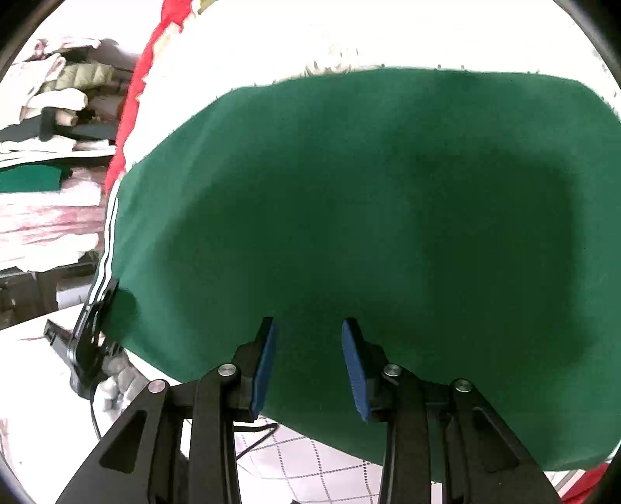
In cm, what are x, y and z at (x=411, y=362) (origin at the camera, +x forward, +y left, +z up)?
(12.5, -5.8, -6.2)

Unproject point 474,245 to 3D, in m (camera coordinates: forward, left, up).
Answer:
(0.120, -0.097, 0.008)

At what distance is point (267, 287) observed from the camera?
0.157 metres

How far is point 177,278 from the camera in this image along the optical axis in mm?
183

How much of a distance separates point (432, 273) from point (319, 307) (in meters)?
0.072

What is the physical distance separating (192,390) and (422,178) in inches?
6.38

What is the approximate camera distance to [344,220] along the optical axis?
0.146m

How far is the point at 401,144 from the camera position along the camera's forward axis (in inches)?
5.36

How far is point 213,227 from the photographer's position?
0.575ft

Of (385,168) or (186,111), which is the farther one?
(186,111)

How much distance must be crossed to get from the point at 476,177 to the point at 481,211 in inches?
0.90

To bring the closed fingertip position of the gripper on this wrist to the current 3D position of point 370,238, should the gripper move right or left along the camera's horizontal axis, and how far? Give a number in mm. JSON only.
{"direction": "right", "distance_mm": 32}

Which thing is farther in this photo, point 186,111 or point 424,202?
point 186,111

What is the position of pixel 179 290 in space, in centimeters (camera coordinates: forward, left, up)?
(18.2, 11.7, -2.8)

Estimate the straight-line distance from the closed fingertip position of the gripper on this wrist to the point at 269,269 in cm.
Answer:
5.1

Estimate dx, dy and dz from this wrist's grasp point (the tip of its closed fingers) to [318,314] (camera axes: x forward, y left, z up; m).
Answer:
(0.016, -0.002, 0.002)

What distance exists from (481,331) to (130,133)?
0.702 metres

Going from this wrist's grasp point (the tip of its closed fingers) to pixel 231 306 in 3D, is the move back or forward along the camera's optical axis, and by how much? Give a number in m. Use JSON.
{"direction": "forward", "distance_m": 0.035}

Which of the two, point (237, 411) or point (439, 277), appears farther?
point (439, 277)

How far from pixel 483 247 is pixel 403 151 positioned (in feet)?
0.259

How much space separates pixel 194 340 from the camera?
0.172 m

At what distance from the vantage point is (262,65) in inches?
8.04

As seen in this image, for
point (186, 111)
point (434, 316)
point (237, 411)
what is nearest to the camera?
point (237, 411)

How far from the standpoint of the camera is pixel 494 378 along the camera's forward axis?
0.343ft

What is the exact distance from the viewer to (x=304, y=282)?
0.492ft

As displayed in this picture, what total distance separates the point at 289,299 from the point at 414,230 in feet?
0.292

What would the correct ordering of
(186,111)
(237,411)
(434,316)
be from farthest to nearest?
(186,111) → (434,316) → (237,411)
